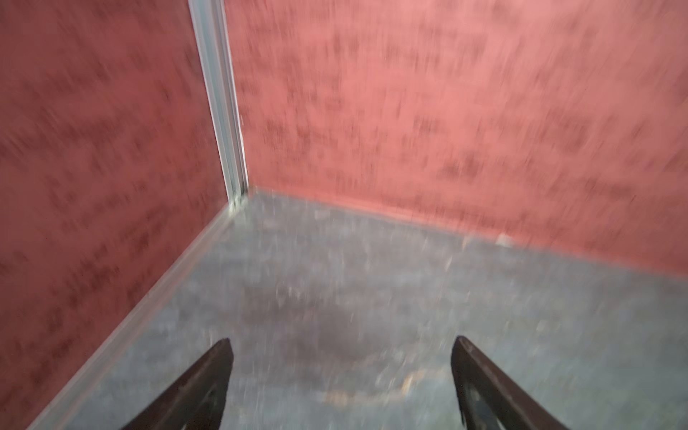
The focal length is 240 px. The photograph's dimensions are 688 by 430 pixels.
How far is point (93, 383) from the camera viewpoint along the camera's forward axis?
0.238m

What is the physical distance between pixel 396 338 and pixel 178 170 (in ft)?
1.272

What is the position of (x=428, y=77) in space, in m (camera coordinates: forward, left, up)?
(0.361, -0.130, 0.190)

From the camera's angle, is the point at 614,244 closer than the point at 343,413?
No

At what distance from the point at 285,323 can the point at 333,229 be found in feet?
0.594

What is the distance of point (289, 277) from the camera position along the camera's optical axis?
35.4 centimetres

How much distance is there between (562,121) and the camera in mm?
359

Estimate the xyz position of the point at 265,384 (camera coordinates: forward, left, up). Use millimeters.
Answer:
(251, 79, -166)

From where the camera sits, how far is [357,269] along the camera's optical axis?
37.9cm

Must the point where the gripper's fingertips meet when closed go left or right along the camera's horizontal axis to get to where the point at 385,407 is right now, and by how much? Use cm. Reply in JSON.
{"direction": "right", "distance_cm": 4.6}

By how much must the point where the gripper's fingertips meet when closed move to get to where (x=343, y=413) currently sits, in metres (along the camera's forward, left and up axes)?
(0.146, -0.003, -0.135)

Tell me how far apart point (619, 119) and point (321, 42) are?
0.443 meters

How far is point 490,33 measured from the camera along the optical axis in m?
0.318

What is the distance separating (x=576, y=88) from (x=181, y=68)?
1.819 feet

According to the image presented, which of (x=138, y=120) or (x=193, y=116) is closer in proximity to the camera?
(x=138, y=120)

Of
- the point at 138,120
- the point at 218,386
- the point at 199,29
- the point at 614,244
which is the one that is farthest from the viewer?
the point at 614,244

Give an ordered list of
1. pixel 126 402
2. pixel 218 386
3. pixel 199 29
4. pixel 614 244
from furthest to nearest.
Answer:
pixel 614 244 → pixel 199 29 → pixel 126 402 → pixel 218 386

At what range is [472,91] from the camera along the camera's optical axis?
0.360m

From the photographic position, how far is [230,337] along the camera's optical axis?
282mm

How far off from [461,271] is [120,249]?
48.6 centimetres

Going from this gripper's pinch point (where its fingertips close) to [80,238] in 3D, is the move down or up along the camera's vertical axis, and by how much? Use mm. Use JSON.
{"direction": "up", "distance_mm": 27}

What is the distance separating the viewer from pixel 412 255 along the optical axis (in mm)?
413

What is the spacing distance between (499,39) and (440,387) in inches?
16.19

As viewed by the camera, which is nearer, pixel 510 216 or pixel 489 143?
pixel 489 143

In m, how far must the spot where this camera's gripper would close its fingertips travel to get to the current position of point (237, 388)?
0.218

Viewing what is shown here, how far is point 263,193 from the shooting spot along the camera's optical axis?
501 millimetres

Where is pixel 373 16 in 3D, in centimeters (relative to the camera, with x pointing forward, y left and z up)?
(33.2, -4.5, 25.3)
